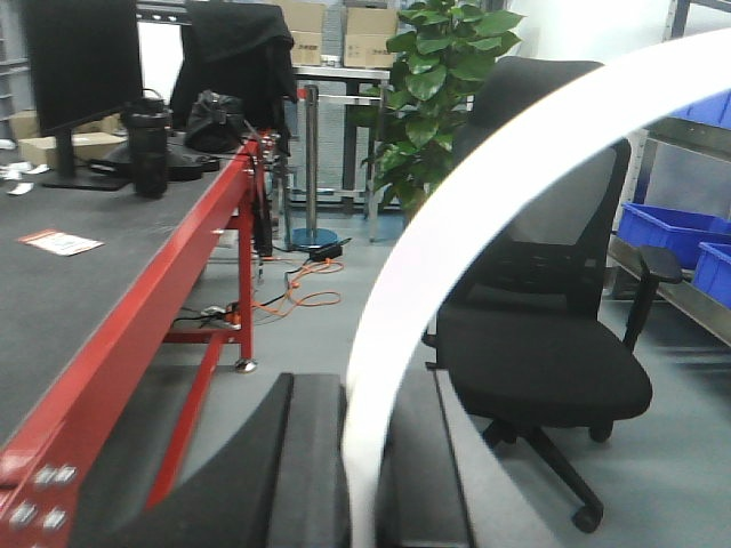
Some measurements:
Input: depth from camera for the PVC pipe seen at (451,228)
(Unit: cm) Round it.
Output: 8 cm
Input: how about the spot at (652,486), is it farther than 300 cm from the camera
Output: nope
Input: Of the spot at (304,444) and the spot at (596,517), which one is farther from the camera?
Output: the spot at (596,517)
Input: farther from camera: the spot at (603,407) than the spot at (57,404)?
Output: yep
